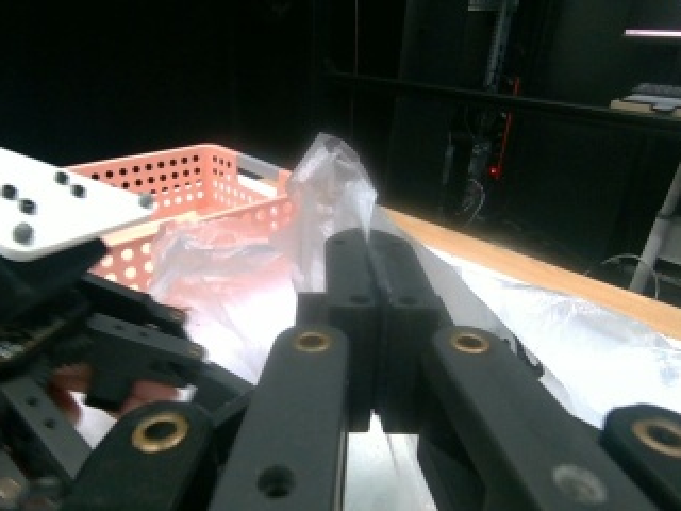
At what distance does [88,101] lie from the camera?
1008 millimetres

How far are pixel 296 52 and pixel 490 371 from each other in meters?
1.457

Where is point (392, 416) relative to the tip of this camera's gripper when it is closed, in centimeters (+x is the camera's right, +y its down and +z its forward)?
(0.4, 2.0, -3.0)

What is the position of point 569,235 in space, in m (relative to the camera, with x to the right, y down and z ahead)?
(0.847, -0.075, 1.733)

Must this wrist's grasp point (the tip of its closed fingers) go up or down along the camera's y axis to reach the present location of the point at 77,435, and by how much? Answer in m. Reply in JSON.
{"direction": "down", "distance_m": 0.048}

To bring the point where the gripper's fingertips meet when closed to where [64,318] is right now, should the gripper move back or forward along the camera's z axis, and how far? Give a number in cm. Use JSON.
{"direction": "forward", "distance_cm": 5.3}

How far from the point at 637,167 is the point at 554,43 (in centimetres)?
54.8

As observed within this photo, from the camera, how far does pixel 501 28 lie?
1.696 m

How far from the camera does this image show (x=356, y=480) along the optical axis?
0.812 feet

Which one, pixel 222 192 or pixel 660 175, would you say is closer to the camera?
pixel 222 192

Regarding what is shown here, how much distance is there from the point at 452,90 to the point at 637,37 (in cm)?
62.8

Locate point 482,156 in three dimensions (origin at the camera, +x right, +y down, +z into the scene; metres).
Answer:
(0.583, -0.408, 1.924)

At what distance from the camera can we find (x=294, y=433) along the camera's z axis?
5.3 cm

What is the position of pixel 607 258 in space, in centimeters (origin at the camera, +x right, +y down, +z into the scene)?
(91.8, 1.1, 161.0)

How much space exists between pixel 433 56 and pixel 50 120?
1.135 metres

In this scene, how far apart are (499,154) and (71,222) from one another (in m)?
2.000

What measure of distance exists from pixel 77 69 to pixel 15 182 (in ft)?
3.409

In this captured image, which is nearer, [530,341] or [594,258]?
[530,341]

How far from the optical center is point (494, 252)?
535mm

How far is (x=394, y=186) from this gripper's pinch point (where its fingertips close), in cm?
150.2

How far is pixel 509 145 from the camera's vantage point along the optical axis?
191.7cm

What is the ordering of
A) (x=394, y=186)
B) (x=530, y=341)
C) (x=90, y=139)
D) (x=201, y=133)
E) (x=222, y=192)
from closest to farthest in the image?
1. (x=530, y=341)
2. (x=222, y=192)
3. (x=90, y=139)
4. (x=201, y=133)
5. (x=394, y=186)

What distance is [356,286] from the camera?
0.086 m

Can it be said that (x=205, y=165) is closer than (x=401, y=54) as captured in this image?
Yes

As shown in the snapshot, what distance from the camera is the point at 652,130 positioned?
92.8cm

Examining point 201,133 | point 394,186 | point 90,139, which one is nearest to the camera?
point 90,139

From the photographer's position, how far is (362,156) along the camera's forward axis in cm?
156.0
